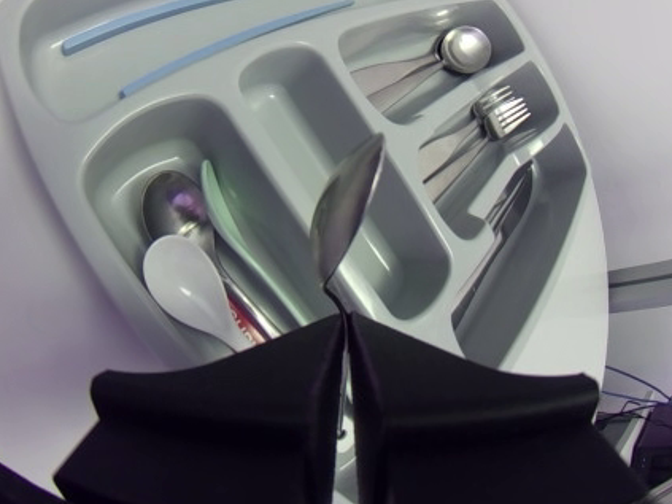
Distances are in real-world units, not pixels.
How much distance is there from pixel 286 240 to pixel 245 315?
1.44 inches

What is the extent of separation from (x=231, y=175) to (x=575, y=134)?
317mm

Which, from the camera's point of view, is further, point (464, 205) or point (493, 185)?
point (493, 185)

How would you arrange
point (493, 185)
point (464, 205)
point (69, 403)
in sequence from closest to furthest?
point (69, 403) < point (464, 205) < point (493, 185)

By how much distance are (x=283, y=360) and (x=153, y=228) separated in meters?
0.090

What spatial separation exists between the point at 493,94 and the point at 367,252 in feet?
0.661

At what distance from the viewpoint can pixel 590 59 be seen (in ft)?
1.396

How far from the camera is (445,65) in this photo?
0.258 metres

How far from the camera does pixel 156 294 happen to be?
0.123m

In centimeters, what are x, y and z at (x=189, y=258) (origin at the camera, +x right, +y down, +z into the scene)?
(-5.7, 0.3, 13.4)

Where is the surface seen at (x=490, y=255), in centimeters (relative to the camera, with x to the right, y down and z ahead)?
(10.8, 0.3, 23.9)

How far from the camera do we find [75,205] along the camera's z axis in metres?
0.091

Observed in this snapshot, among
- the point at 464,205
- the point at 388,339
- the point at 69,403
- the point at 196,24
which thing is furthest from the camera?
the point at 464,205

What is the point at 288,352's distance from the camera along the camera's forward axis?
0.068m

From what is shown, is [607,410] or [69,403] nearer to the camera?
[69,403]

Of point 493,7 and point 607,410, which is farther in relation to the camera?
point 607,410

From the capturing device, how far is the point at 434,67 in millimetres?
250

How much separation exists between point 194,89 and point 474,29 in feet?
0.864

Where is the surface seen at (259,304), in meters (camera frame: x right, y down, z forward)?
(-0.032, 0.023, 0.151)

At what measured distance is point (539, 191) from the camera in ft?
0.976

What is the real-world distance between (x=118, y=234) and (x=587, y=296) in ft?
1.546

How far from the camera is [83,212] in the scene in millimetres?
93

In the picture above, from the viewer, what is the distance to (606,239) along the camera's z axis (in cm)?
63.1
